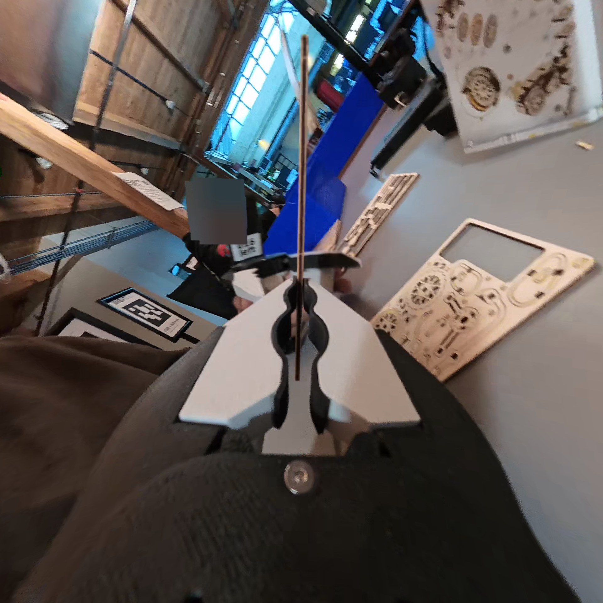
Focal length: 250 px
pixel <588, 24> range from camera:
0.119 m
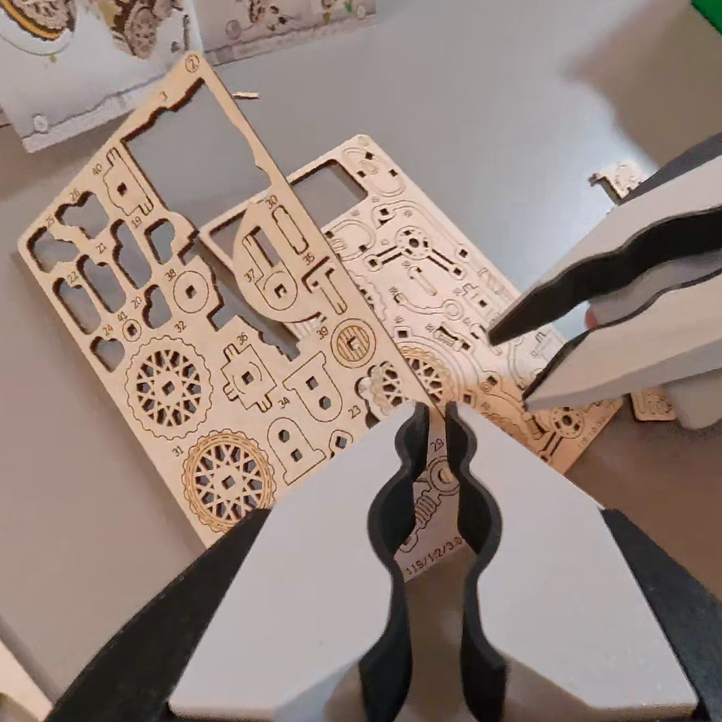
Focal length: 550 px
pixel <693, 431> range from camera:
0.231 m
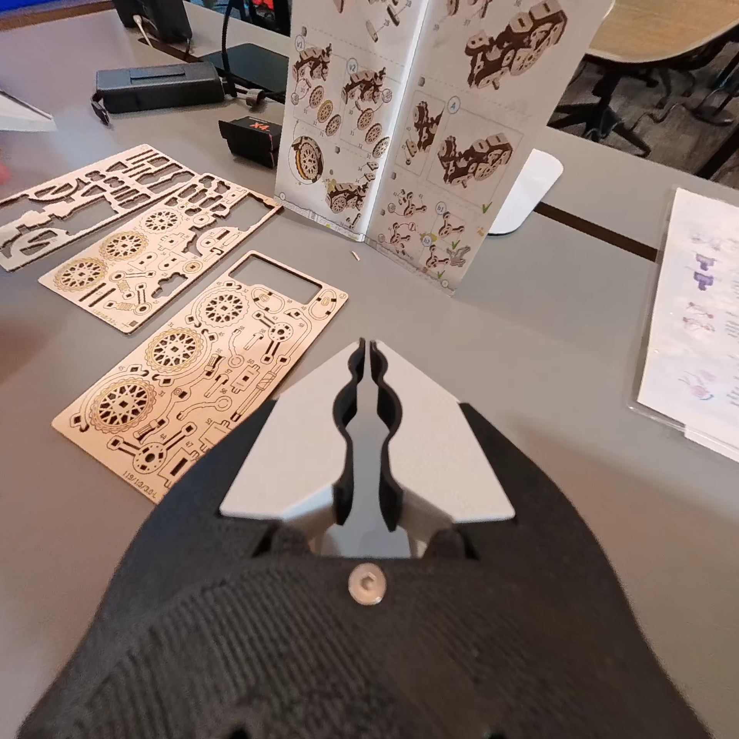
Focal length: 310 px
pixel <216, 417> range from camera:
0.174 m
